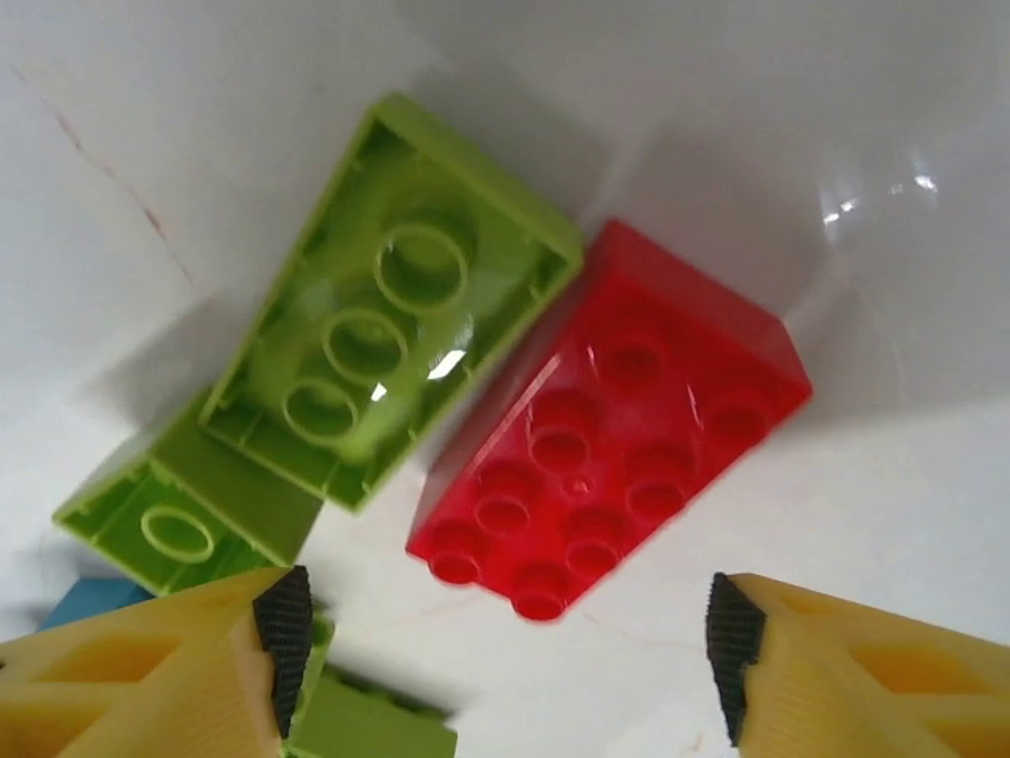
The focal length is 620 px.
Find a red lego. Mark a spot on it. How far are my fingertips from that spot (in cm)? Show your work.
Where the fingertips would meet: pixel (510, 601), depth ≈ 9.4 cm
Red lego: pixel (654, 375), depth ≈ 7.9 cm
Forward = object depth − fingertip depth = 7.9 − 9.4 = -1.5 cm
Right of the fingertips ≈ 1.8 cm
Down from the fingertips ≈ -3.4 cm
Total distance = √(forward² + right² + down²) = √((-1.5)² + 1.8² + (-3.4)²) = 4.1 cm
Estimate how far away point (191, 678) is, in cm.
6.2
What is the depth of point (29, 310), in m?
0.11
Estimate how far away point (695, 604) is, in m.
0.13
